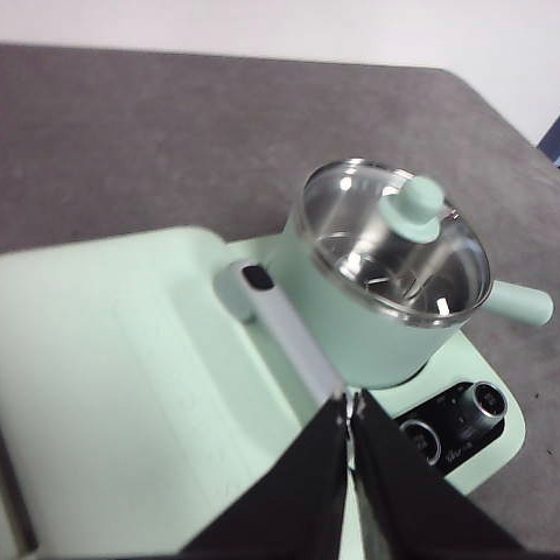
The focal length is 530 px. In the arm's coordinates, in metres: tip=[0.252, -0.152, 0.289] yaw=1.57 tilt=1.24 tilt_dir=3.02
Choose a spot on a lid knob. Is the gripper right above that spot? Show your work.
Lid knob: pixel (410, 210)
Spot straight below the gripper: below the image
Gap right in the image ≈ 0.070 m
Gap up in the image ≈ 0.228 m
Image right, in the arm's axes = (cos(yaw), sin(yaw)) = (cos(1.57), sin(1.57)) = (0.001, 1.000)
Image up, in the arm's axes = (-sin(yaw), cos(yaw)) = (-1.000, 0.001)
Move = gap right × image right + gap up × image up = 0.070 × (0.001, 1.000) + 0.228 × (-1.000, 0.001) = (-0.228, 0.070) m
Goal = tip + move = (0.252, -0.152) + (-0.228, 0.070) = (0.024, -0.082) m
Length of the move = √((-0.228)² + 0.070²) = 0.239 m
Lined up (within 0.02 m)? 0.239 ≥ 0.02, so no
